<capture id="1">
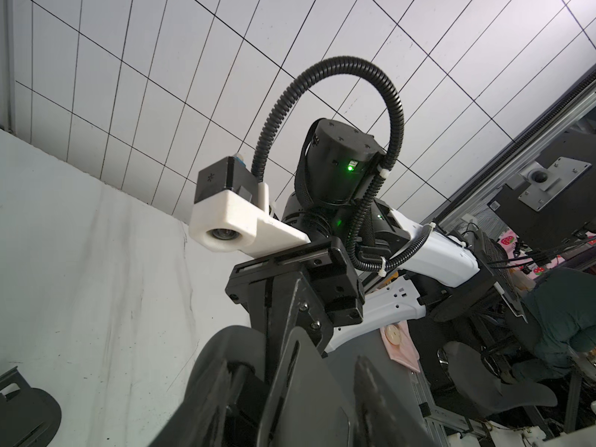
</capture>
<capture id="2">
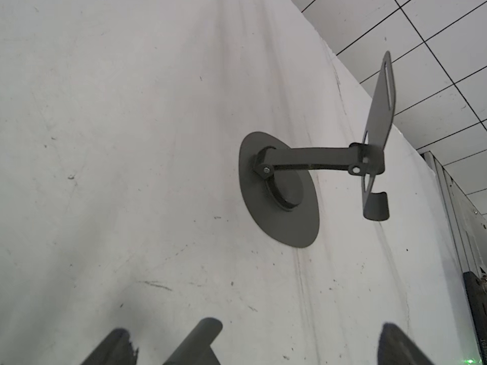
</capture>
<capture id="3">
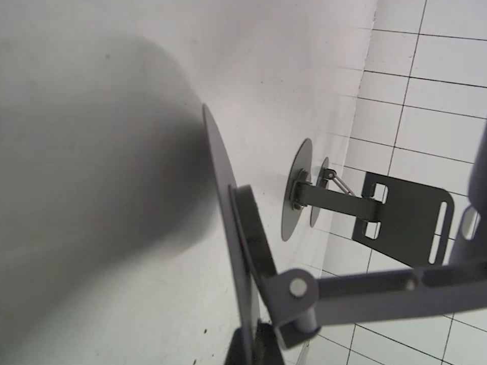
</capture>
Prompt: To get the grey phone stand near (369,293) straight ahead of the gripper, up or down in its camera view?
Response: Up.

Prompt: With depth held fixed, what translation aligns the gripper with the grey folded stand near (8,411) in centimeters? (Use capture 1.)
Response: Left 32.2 centimetres / down 22.9 centimetres.

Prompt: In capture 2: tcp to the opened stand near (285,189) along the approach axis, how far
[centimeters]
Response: Approx. 14.0 centimetres.

